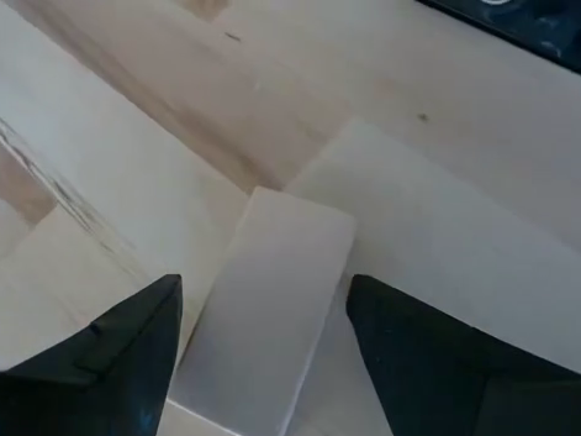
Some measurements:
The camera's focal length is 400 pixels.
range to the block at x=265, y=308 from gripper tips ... 0.4 in
